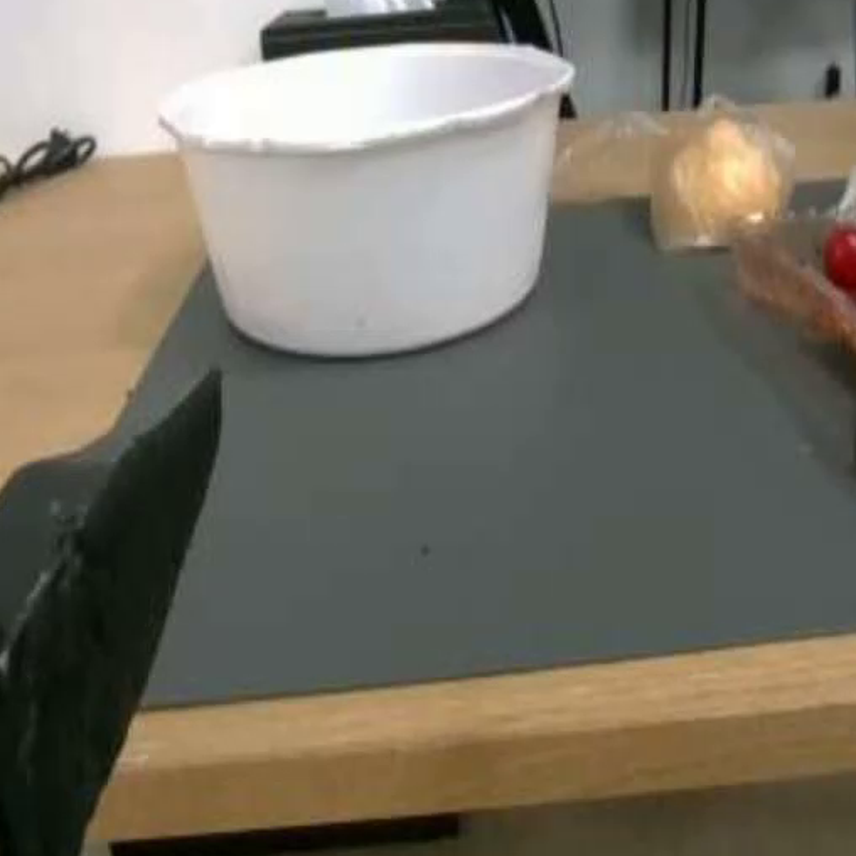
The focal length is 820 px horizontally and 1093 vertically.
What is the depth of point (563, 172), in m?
0.665
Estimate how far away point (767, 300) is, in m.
0.432
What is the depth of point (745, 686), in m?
0.251
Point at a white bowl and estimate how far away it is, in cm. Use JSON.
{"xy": [368, 182], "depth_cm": 37.9}
